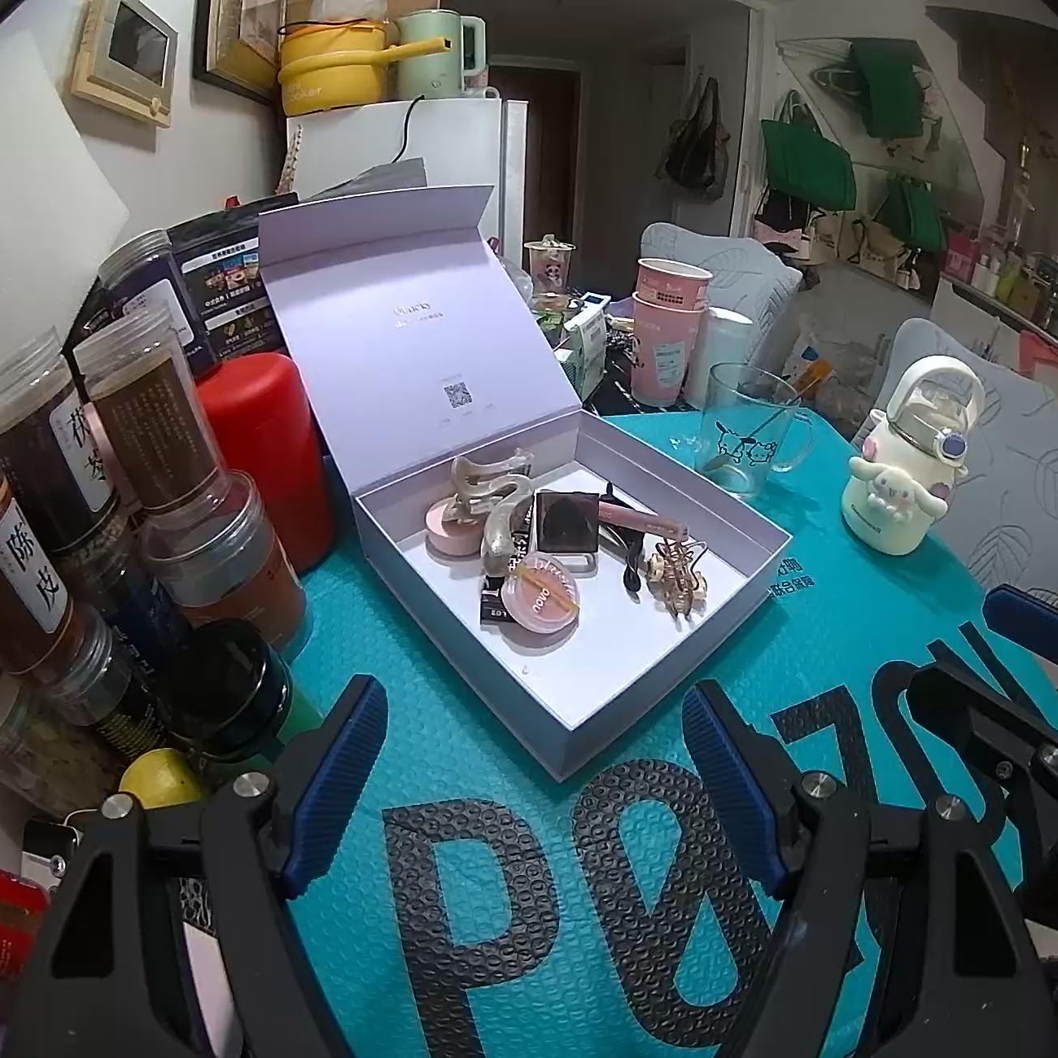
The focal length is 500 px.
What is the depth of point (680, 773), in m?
0.253
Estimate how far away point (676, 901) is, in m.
0.198
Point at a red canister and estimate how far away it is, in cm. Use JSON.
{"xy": [254, 398], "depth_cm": 26.6}
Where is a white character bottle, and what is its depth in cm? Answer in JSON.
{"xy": [909, 468], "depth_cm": 33.0}
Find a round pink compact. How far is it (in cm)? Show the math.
Position in the image: (530, 604)
Edges: (522, 575), (571, 624)
Size in pixels = sqrt((571 - 522)^2 + (624 - 575)^2) = 69 px
Actual size ≈ 4.4 cm
Distance from the camera = focal length * actual size / size in pixels = 500 * 4.4 / 69 = 31.9 cm
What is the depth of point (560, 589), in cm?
32.4
